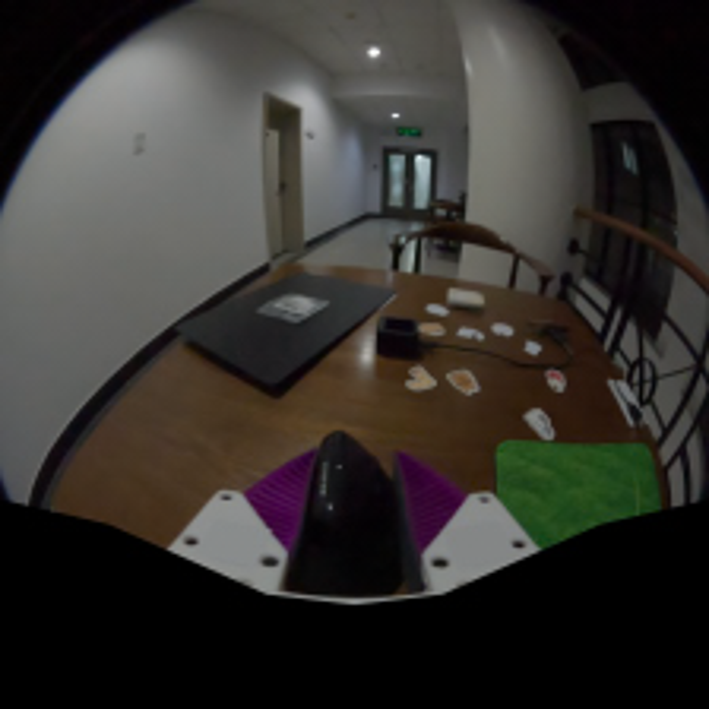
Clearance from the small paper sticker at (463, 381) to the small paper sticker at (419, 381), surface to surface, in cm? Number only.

2.0

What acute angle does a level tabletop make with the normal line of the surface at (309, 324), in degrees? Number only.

87

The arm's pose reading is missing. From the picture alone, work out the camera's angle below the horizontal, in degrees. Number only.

35

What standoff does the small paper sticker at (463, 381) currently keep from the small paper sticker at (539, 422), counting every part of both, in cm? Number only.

5.9

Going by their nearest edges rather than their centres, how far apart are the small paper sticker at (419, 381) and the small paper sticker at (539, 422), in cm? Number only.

10.5

